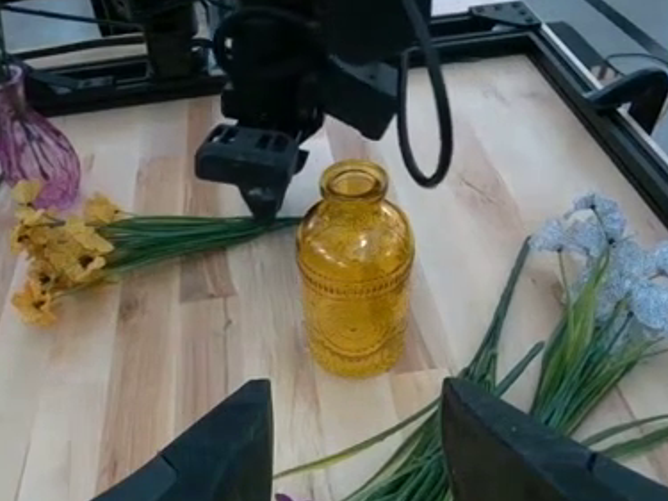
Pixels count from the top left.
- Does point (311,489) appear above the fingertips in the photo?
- No.
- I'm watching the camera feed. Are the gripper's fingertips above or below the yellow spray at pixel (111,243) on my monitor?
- In the image, the gripper's fingertips are below the yellow spray at pixel (111,243).
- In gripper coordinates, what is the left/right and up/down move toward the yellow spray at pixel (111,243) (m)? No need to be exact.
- Go 0.15 m to the left and 0.05 m down.
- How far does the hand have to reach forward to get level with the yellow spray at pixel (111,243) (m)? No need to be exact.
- About 0.32 m, forward only.
